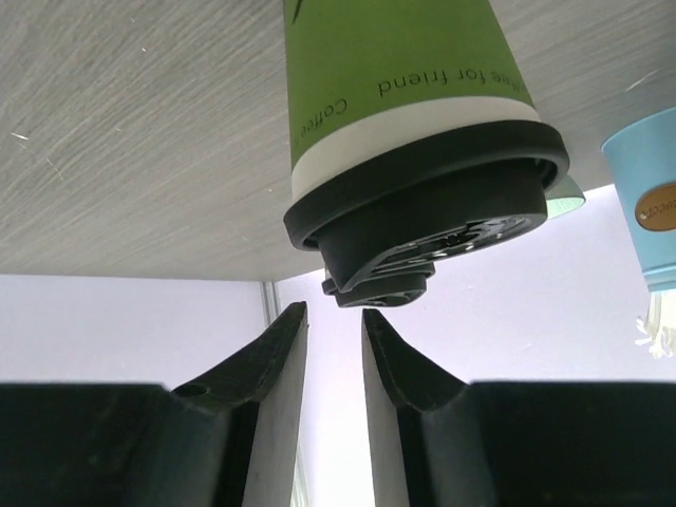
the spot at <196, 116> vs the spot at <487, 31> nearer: the spot at <487, 31>
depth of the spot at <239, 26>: 190mm
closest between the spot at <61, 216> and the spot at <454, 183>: the spot at <454, 183>
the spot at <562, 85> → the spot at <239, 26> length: 233mm
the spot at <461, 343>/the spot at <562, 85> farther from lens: the spot at <461, 343>
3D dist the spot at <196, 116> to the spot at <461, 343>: 609mm
